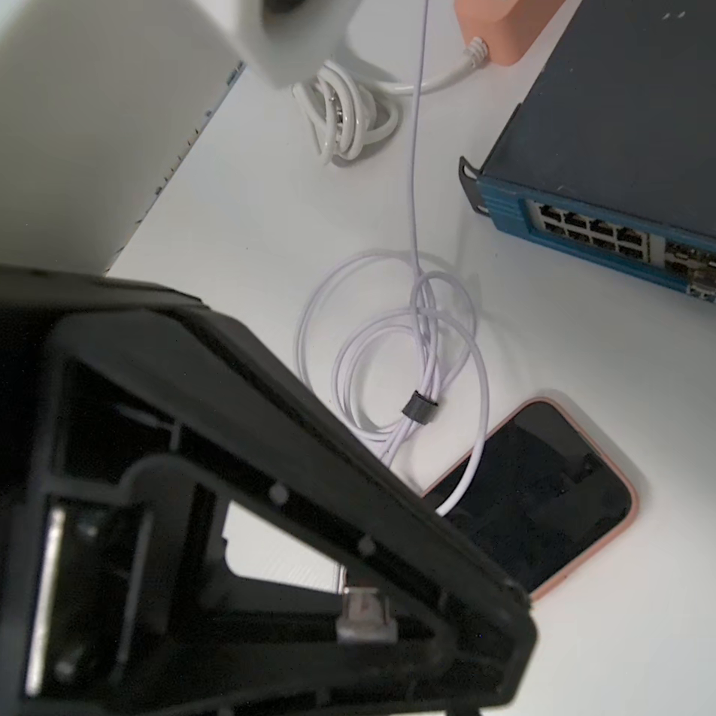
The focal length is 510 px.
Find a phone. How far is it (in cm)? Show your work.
Pixel: (547, 503)
Edge pixels: (485, 444), (590, 554)
Size in the image = √((590 - 485)² + (554 - 444)²) = 152 px
True size ≈ 7.1 cm
Distance from the camera = focal length × true size / size in the image = 510 × 7.1 / 152 = 23.8 cm
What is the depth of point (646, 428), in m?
0.242
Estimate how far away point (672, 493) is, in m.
0.230
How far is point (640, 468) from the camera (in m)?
0.239
